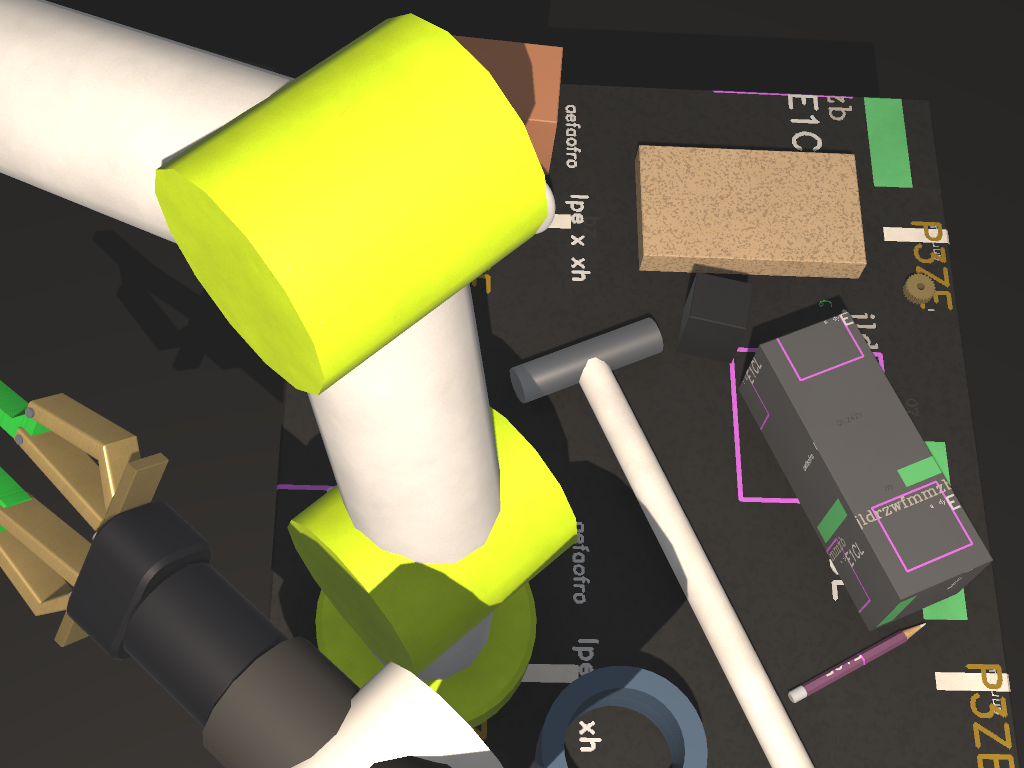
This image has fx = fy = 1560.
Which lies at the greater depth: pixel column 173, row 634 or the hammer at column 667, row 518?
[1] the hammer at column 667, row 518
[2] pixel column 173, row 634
1

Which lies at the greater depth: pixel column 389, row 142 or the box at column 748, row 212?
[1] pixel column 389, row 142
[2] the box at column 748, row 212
2

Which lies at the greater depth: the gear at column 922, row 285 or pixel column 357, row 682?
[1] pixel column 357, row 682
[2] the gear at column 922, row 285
2

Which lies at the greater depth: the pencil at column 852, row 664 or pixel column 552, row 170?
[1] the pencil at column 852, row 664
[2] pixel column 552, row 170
2

